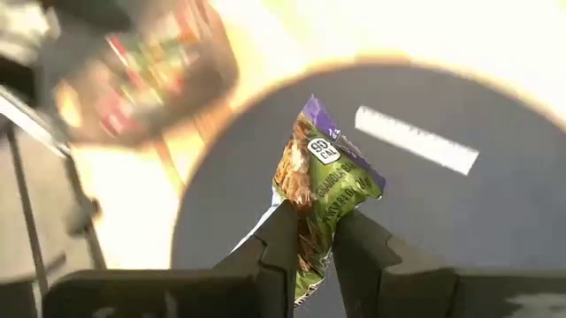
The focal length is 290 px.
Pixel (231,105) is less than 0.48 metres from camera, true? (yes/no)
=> yes
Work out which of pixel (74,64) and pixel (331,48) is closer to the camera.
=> pixel (331,48)
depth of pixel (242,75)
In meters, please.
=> about 0.306 metres
